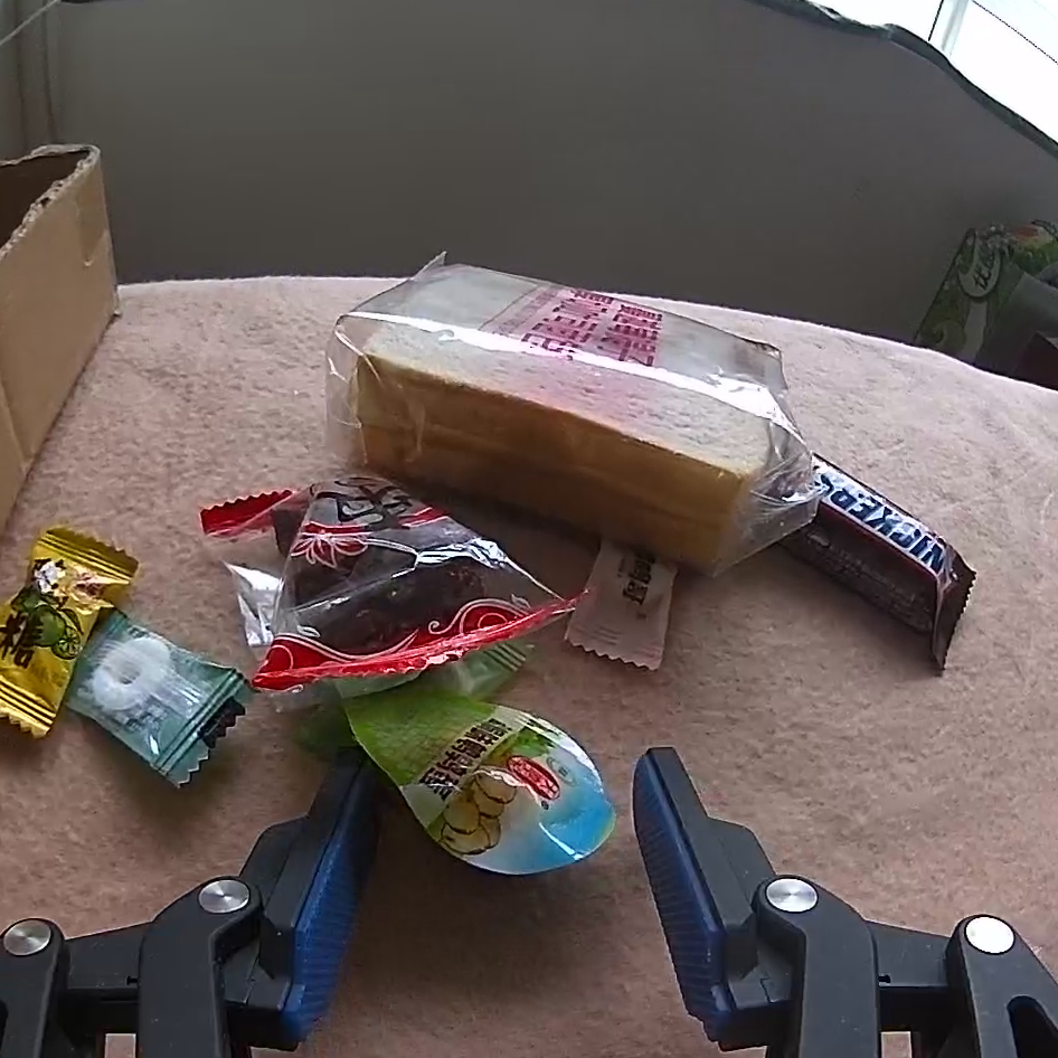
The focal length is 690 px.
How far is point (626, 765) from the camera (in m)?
0.136
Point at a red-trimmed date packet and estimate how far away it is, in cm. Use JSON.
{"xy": [386, 598], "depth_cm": 10.9}
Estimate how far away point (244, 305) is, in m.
0.219
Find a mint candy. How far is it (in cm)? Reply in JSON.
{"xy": [145, 689], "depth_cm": 12.0}
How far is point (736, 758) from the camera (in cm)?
14.1
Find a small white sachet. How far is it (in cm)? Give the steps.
Position in the image: (623, 605)
Endpoints: (582, 592), (669, 622)
Size in pixels = sqrt((669 - 582)**2 + (622 - 592)**2) = 92 px
Physical size ~ 2.2 cm
Depth = focal length * physical size / size in pixels = 690 * 2.2 / 92 = 16.5 cm
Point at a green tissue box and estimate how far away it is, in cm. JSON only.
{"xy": [1003, 282], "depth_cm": 64.3}
